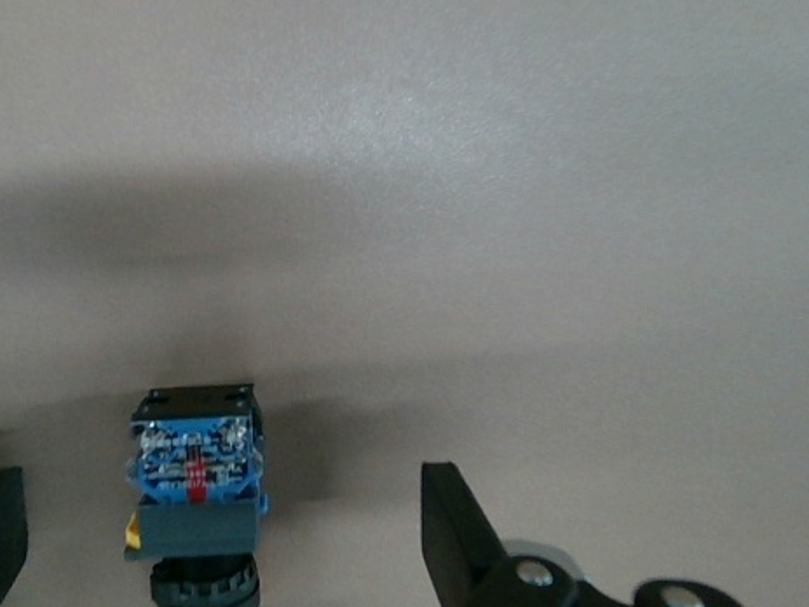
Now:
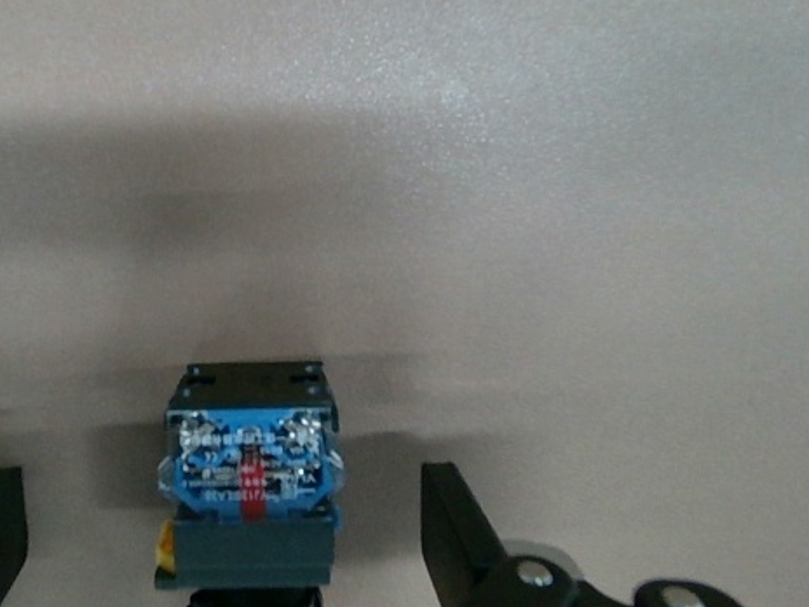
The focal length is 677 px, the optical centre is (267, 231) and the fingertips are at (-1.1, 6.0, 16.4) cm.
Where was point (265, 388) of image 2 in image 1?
[205, 403]
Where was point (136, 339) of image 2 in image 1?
[110, 367]
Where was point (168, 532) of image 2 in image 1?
[135, 516]
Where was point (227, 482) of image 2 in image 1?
[176, 474]
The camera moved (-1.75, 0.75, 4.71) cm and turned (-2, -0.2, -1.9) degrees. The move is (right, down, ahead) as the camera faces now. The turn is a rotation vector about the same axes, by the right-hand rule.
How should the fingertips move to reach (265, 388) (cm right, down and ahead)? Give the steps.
Same point in image 1: (205, 403)
Lens distortion: small
Without the rotation = (205, 403) rotated by (2, 0.2, 1.9) degrees = (203, 376)
Disparity in x = 203 - 265 = -62 px
Pixels from centre = 203 - 267 = -64 px
Depth = (focal length * move right - pixels from centre * move ahead) / disparity = (677 * (-1.75) - (-64) * 4.71) / (-62) = (-1184.75 - (-301.44)) / (-62) = -883.31 / (-62) = 14.2 cm
Right of the camera = (x - centre x) * depth / focal length = (265 - 267) * 14.2 / 677 = 0.0 cm
Down from the camera = (y - centre y) * depth / focal length = (388 - 231) * 14.2 / 677 = 3.3 cm
From the fingertips = (right, down, depth) - fingertips = (0.0, 3.3, 14.2) - (-1.1, 6.0, 16.4) = (1.1, -2.7, -2.2) cm
Between the fingers? no
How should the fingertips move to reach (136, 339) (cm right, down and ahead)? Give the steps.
Same point in image 1: (110, 367)
Lens distortion: small
Without the rotation = (110, 367) rotated by (2, 0.2, 1.9) degrees = (109, 337)
Disparity in x = 109 - 136 = -27 px
Pixels from centre = 109 - 267 = -158 px
Depth = (focal length * move right - pixels from centre * move ahead) / disparity = (677 * (-1.75) - (-158) * 4.71) / (-27) = (-1184.75 - (-744.18)) / (-27) = -440.57 / (-27) = 16.3 cm
Right of the camera = (x - centre x) * depth / focal length = (136 - 267) * 16.3 / 677 = -3.2 cm
Down from the camera = (y - centre y) * depth / focal length = (339 - 231) * 16.3 / 677 = 2.6 cm
From the fingertips = (right, down, depth) - fingertips = (-3.2, 2.6, 16.3) - (-1.1, 6.0, 16.4) = (-2.1, -3.4, -0.1) cm
Between the fingers? no
